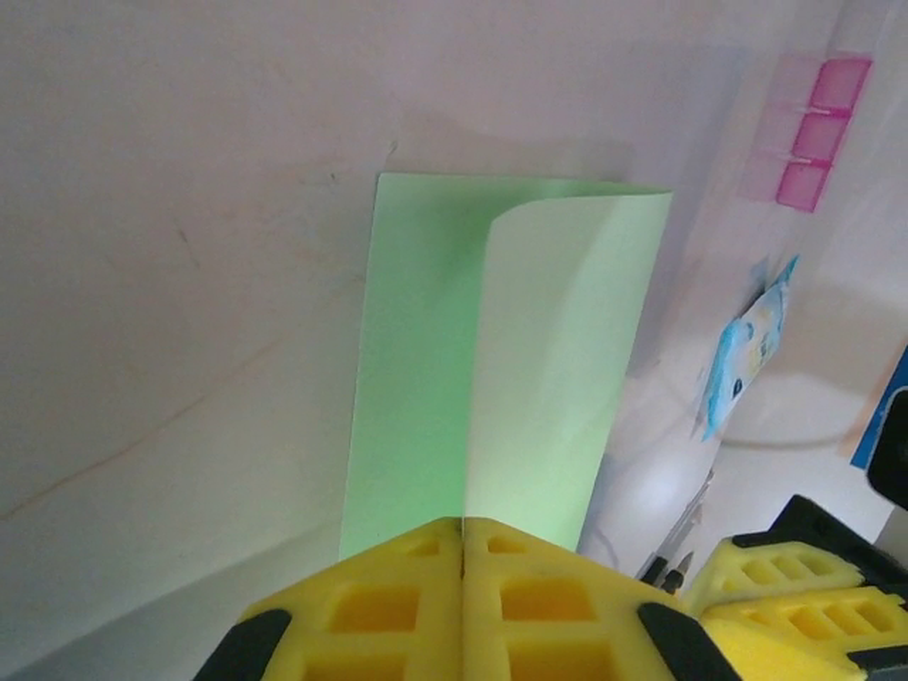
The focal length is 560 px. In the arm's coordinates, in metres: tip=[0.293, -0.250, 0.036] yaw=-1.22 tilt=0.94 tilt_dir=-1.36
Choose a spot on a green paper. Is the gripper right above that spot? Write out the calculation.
Green paper: pixel (531, 261)
Spot straight below the gripper: (381, 497)
Offset right in the image ≈ 0.046 m
Offset up in the image ≈ 0.031 m
Image right, in the arm's axes = (cos(yaw), sin(yaw)) = (cos(-1.22), sin(-1.22)) = (0.344, -0.939)
Image up, in the arm's axes = (-sin(yaw), cos(yaw)) = (0.939, 0.344)
Move = offset right × image right + offset up × image up = 0.046 × (0.344, -0.939) + 0.031 × (0.939, 0.344) = (0.045, -0.033) m
Target = tip + move = (0.293, -0.250) + (0.045, -0.033) = (0.338, -0.283) m
Distance to move = √(0.045² + (-0.033)²) = 0.056 m
Lined up (within 0.02 m)? 0.056 ≥ 0.02, so no
